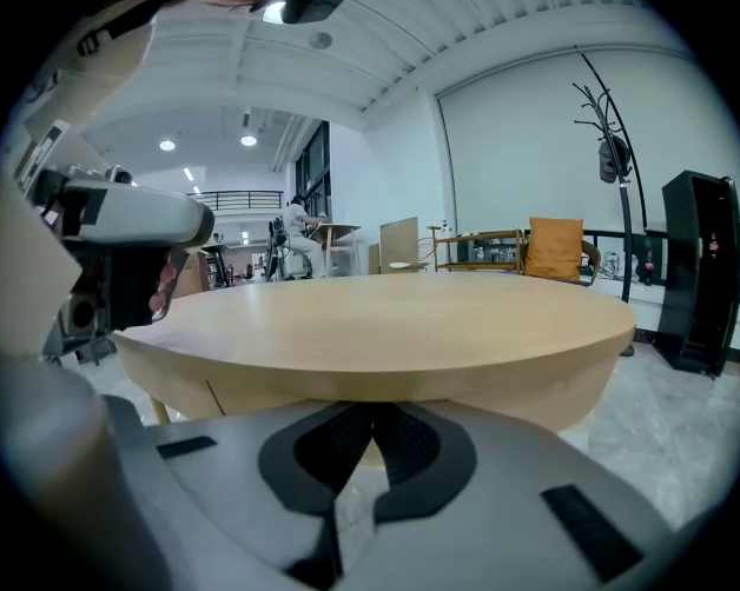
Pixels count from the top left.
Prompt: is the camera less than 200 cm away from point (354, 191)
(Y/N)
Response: N

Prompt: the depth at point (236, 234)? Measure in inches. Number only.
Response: 198.7

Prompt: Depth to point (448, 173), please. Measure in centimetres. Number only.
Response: 163.1

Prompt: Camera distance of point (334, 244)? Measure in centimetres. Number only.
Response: 279.6

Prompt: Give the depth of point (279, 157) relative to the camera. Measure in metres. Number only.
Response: 4.633

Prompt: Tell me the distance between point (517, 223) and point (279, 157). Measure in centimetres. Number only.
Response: 668.6

